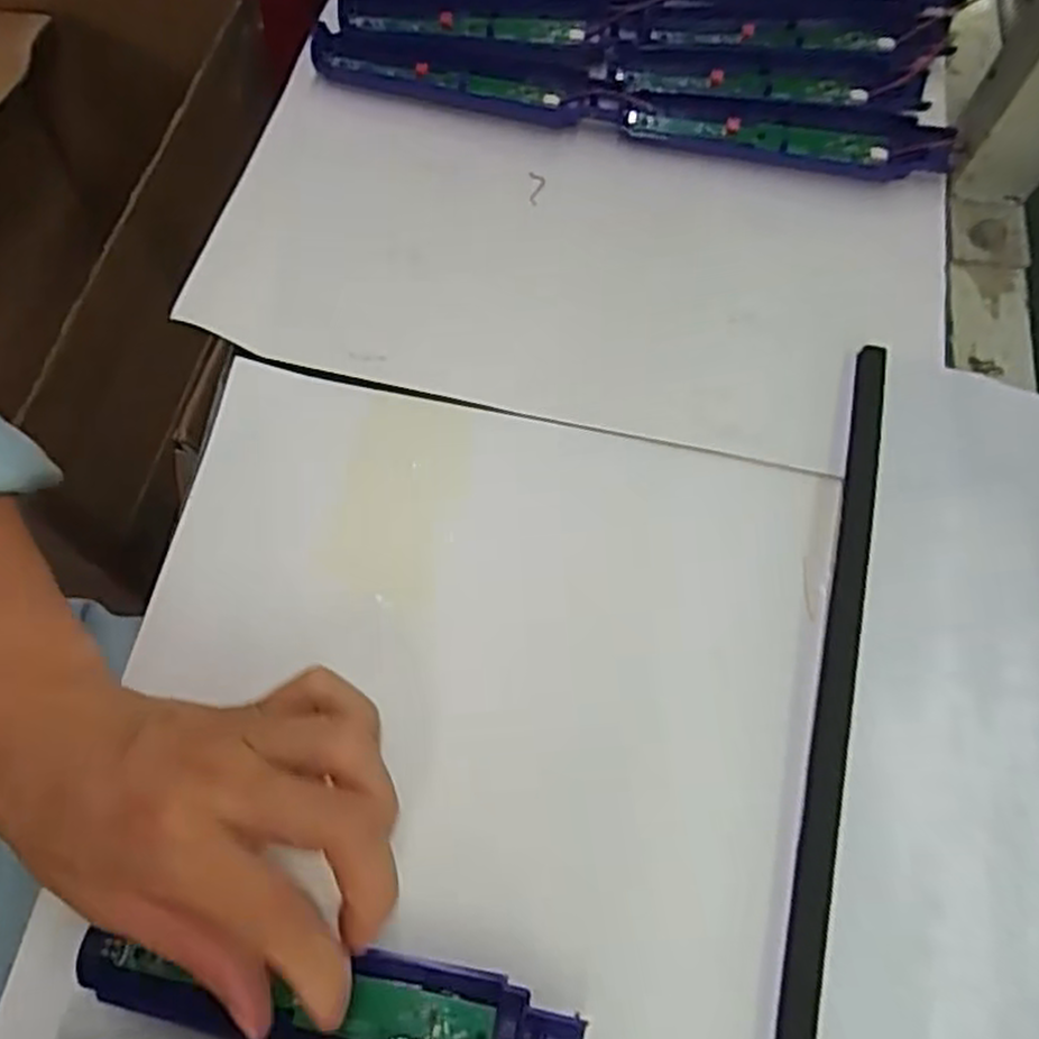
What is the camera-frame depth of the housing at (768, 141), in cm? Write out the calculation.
Edges: (588, 106), (950, 157)
Actual size parallel to the image plane ≈ 19.7 cm
Size in pixels = sqrt((950 - 588)^2 + (157 - 106)^2) = 366 px
Focal length ≈ 820 px
Distance = focal length * actual size / size in pixels = 820 * 19.7 / 366 = 44.1 cm
